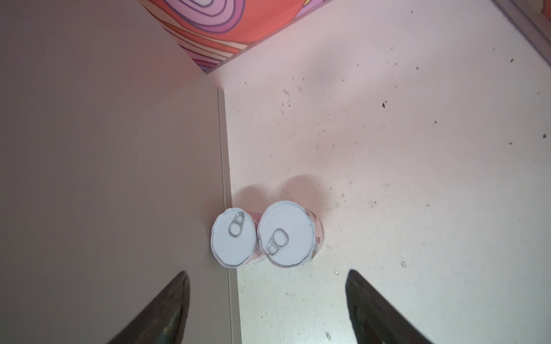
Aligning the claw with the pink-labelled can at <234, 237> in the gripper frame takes 1.5 inches to the left and 4.3 inches down.
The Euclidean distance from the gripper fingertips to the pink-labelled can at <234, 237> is 7.1 inches.
